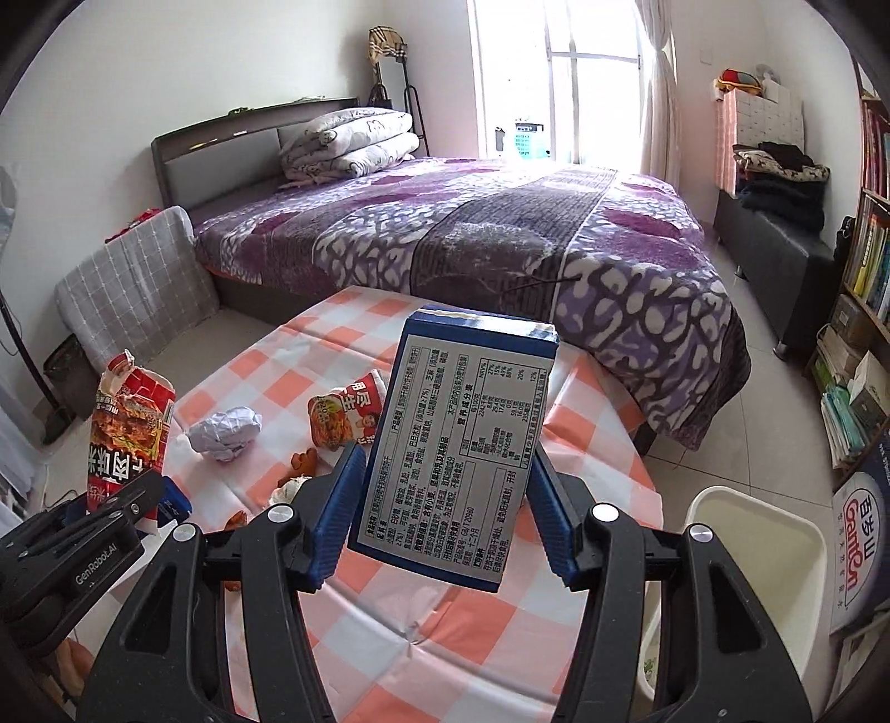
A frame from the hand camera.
Tell me how wide the blue-edged carton is. A rough figure will do. It's about 52 mm across.
Given the blue-edged carton and the purple blanket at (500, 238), return the one farther from the camera. The purple blanket.
